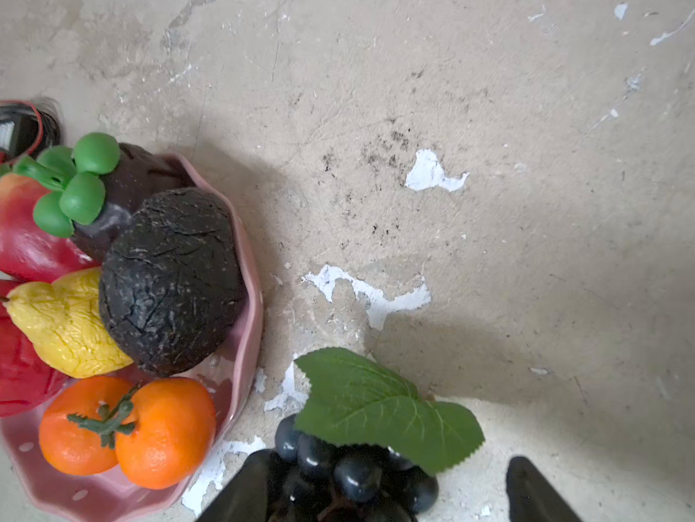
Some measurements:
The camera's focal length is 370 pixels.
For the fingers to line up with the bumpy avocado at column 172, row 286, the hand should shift nine centimetres left.
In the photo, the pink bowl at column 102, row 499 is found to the left of the gripper.
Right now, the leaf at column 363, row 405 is four centimetres from the gripper tips.
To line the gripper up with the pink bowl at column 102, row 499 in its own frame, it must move eleven centimetres down.
